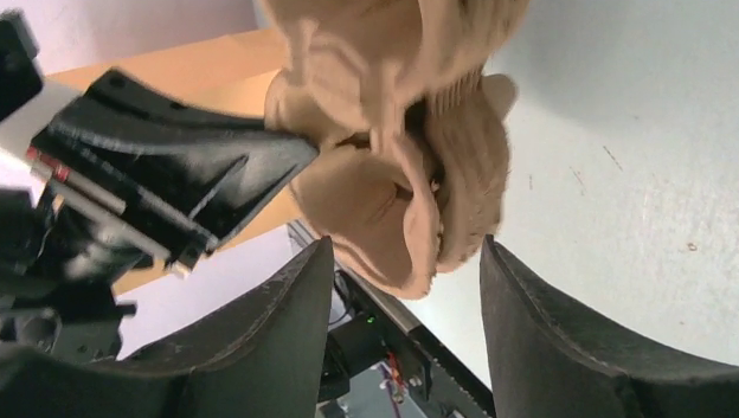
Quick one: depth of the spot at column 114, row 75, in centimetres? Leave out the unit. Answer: 27.4
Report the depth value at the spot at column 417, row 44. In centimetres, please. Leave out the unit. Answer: 17.7
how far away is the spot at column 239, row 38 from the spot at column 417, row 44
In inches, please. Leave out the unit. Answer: 18.5
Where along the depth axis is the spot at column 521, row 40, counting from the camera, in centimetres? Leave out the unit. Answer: 28.1
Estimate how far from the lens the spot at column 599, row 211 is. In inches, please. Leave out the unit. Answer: 10.9
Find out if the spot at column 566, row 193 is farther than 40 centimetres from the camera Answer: No.
